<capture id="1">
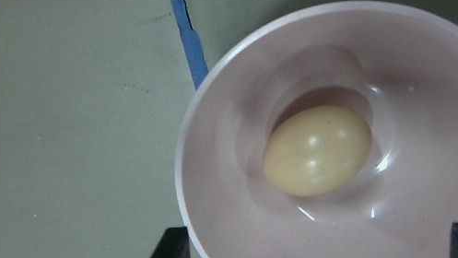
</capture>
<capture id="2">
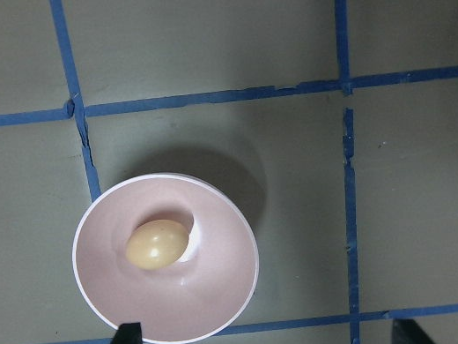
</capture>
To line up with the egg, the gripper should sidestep left.
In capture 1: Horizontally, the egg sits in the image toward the right.
